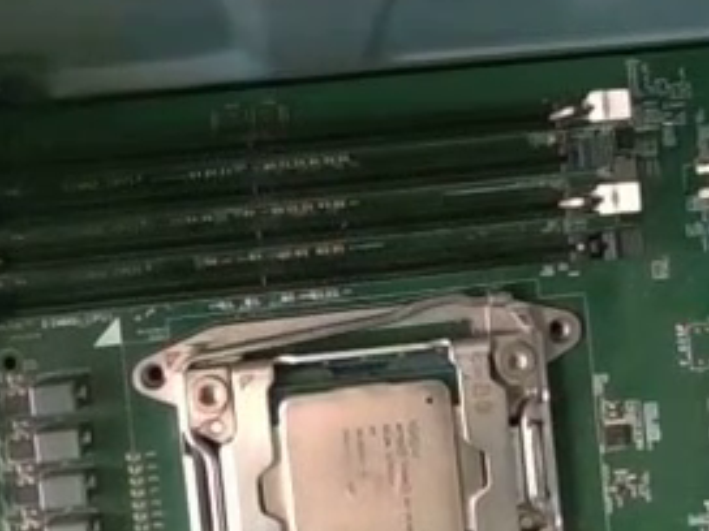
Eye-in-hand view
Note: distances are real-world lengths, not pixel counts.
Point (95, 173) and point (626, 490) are 6 inches apart.
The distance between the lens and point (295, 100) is 9 inches.
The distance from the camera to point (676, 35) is 9 inches.
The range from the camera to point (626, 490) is 10 inches.
